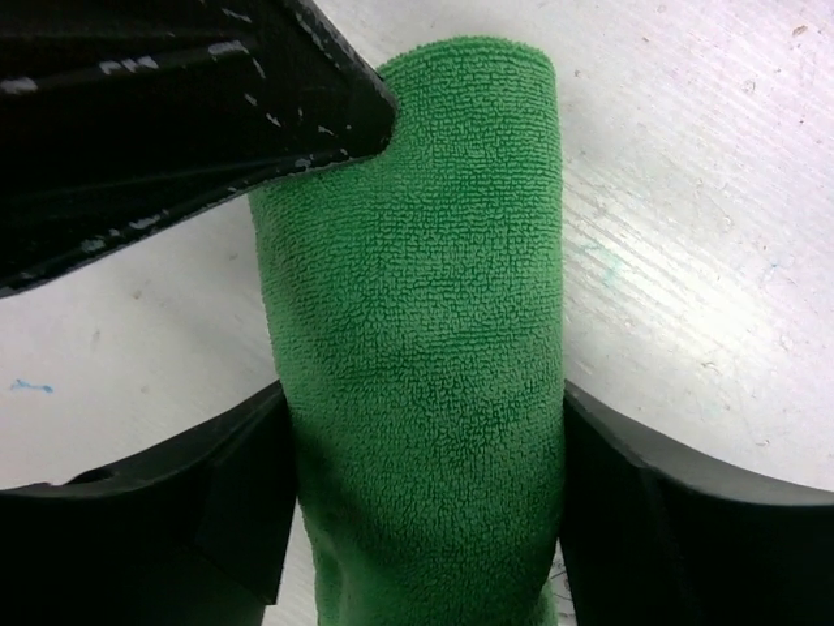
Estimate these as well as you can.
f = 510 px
<question>In 3D, how far are the fingertips from the green towel @ (409,261) (centimeters)? Number only.</question>
<answer>5.7</answer>
